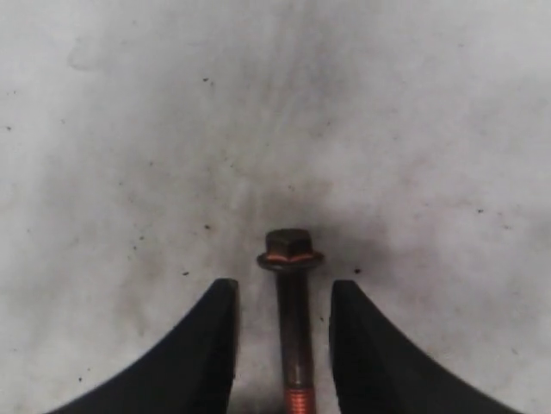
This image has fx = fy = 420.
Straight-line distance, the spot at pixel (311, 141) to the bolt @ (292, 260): 4.0 cm.
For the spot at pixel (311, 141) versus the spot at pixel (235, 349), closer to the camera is the spot at pixel (235, 349).
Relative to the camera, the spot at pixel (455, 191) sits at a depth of 13.9 cm.
